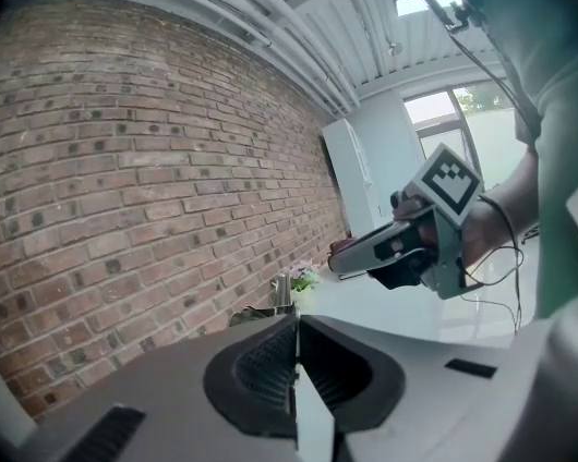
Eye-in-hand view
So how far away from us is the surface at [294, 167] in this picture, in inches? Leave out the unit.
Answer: 42.5
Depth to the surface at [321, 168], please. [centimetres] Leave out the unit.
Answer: 143.1
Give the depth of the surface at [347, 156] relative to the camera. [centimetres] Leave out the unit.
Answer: 142.1
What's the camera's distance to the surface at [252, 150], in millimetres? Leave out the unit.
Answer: 785
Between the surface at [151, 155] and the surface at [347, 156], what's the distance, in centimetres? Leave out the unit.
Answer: 149.3
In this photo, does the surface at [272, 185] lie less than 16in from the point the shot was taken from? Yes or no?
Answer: No.
